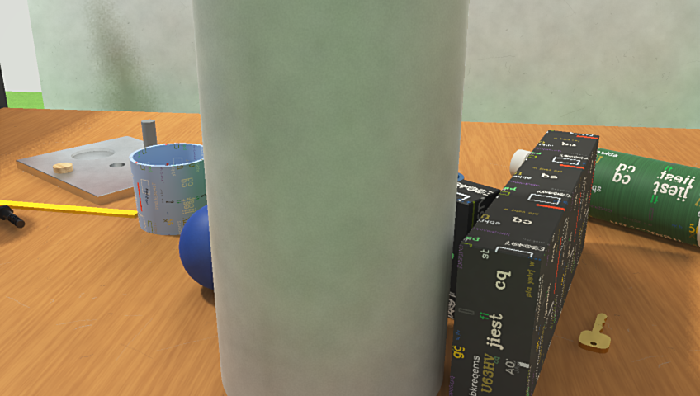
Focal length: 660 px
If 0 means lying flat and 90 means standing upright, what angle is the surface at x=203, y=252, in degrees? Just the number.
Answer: 76
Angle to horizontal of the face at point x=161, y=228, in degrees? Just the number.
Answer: 88
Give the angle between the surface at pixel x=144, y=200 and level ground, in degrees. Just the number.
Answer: 88
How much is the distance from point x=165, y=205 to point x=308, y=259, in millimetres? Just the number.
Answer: 310
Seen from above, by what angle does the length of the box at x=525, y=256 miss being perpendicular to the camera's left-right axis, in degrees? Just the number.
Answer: 25
